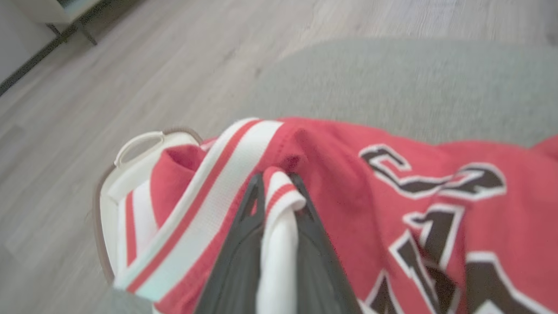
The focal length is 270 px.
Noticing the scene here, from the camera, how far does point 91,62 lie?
130.2cm

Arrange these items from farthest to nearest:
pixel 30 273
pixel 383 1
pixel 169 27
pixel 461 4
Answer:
pixel 169 27 → pixel 383 1 → pixel 461 4 → pixel 30 273

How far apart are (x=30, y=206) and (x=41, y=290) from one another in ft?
1.078

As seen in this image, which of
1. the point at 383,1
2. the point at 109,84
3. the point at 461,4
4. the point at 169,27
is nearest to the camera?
the point at 461,4

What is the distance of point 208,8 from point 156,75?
19.71 inches

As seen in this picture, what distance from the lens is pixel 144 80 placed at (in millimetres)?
1071

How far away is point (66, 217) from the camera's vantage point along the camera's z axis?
74.3cm

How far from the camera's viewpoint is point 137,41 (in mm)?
1303

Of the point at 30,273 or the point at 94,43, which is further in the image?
the point at 94,43

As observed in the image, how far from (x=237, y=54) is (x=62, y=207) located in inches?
30.41

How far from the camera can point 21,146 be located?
1.026 meters

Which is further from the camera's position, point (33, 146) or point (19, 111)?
point (19, 111)

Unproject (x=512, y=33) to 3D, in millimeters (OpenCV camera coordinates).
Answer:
(664, -351, 734)

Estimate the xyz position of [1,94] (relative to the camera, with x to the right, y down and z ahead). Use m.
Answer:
(-1.492, -0.340, 1.344)

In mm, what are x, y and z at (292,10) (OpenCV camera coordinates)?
(54, -611, 1102)

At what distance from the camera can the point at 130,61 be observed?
1.201 metres

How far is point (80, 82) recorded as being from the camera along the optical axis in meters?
1.208

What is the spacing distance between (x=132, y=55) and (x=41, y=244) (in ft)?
2.941

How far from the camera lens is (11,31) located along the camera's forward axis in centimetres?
124.2

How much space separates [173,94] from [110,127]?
10.03 inches

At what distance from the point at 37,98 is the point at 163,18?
2.410 feet

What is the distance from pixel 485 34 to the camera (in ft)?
2.478

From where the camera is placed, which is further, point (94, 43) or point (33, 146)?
point (94, 43)
